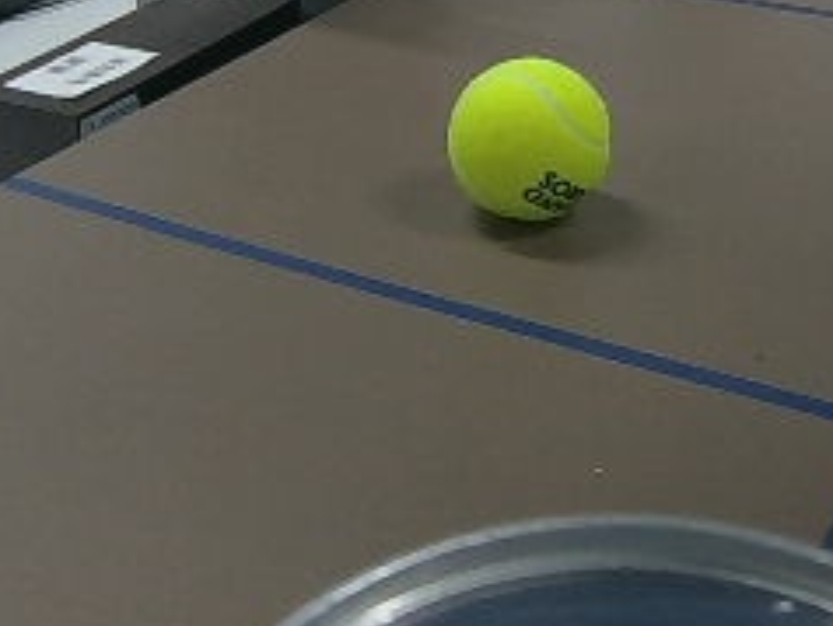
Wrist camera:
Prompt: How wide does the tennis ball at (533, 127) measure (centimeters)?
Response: Around 6.5 centimeters.

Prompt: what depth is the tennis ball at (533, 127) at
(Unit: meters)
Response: Around 0.660 meters.

